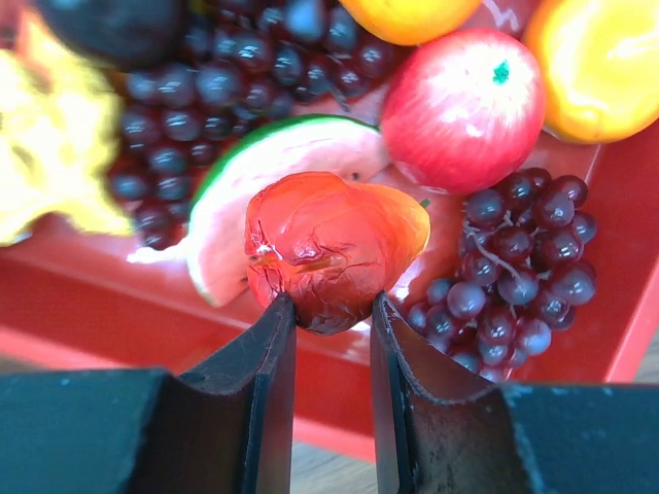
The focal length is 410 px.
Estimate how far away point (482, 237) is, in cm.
22.0
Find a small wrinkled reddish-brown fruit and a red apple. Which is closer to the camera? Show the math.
Small wrinkled reddish-brown fruit: pixel (333, 242), depth: about 12.5 cm
Red apple: pixel (463, 108), depth: about 17.8 cm
Depths: 12.5 < 17.8
Closer: small wrinkled reddish-brown fruit
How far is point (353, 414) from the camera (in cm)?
22.1
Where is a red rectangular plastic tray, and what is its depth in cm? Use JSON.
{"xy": [88, 303], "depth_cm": 24.8}
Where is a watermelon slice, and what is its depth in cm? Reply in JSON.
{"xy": [344, 146], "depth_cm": 22.8}
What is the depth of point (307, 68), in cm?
20.7
